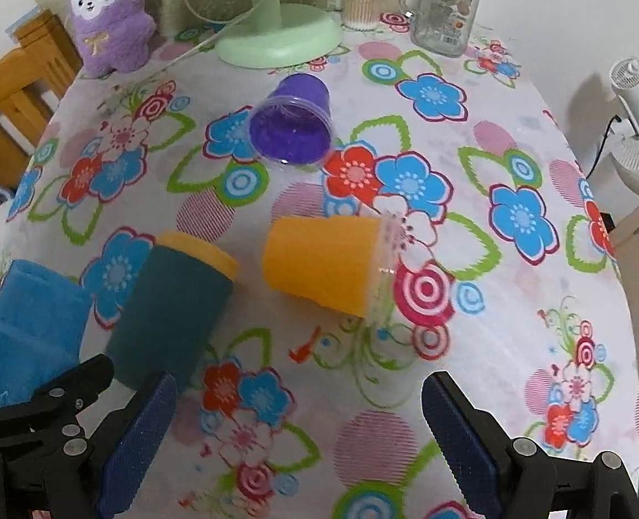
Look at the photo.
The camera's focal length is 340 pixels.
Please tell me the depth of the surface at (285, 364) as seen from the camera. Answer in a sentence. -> The camera is 9.3 inches from the surface at (285, 364).
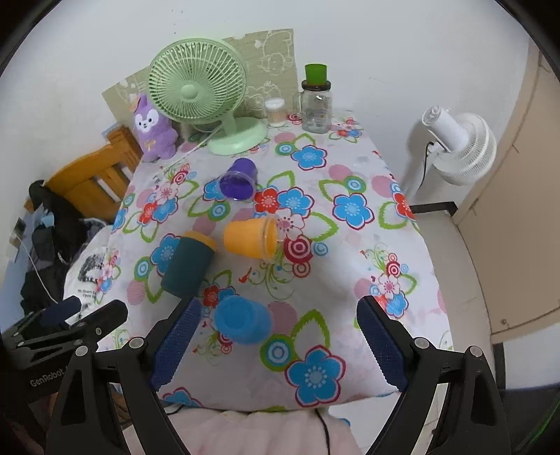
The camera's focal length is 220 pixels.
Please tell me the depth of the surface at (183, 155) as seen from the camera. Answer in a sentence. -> The camera is 21.9 inches from the surface at (183, 155).
